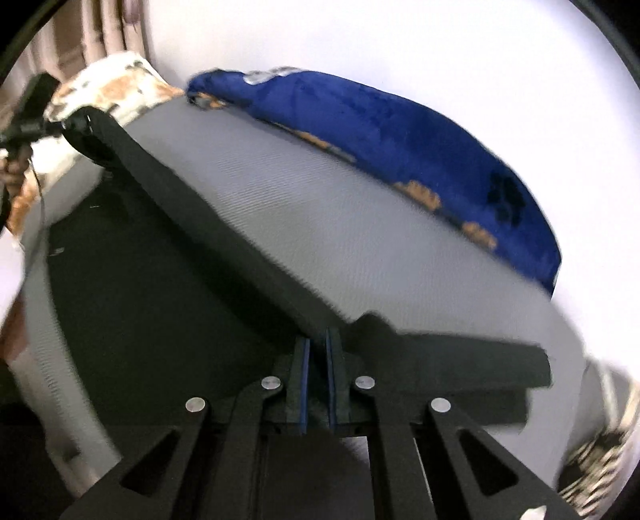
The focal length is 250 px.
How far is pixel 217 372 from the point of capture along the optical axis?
0.17 m

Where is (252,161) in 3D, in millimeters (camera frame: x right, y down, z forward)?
(-95, -157, 318)

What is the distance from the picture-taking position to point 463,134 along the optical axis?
0.24 meters

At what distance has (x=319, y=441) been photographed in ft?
0.53

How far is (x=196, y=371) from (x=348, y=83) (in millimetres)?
383

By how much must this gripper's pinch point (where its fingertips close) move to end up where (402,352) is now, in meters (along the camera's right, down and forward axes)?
(0.063, 0.026, 0.047)

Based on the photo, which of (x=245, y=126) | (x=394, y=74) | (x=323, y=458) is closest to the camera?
(x=323, y=458)

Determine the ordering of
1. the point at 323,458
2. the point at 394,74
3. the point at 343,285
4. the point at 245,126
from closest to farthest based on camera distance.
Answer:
the point at 323,458
the point at 343,285
the point at 394,74
the point at 245,126

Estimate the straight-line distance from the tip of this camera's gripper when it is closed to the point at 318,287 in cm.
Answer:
11.0

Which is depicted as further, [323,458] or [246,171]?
[246,171]

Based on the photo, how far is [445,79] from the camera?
0.25 metres

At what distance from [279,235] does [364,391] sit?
0.21 meters

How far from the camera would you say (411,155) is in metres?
0.27

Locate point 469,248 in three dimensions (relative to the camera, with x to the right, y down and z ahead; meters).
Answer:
(0.202, -0.031, 0.288)

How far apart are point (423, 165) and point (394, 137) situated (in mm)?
52

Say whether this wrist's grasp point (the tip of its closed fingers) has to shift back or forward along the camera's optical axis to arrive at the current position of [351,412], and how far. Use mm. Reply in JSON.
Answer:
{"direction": "back", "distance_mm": 61}

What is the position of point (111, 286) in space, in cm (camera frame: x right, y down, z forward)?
(-19.7, 1.4, 17.3)

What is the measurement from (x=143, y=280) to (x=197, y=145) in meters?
0.26

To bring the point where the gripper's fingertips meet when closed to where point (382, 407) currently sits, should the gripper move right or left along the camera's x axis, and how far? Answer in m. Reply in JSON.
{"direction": "right", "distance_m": 0.018}

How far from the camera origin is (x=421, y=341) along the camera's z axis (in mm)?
183

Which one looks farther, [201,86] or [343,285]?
[201,86]

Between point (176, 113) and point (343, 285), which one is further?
point (176, 113)

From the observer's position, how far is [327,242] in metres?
0.26

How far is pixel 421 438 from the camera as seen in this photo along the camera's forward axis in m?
0.06

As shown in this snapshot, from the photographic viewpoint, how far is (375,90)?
0.26 m

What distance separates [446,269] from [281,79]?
36.6 cm

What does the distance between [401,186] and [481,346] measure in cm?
22.8
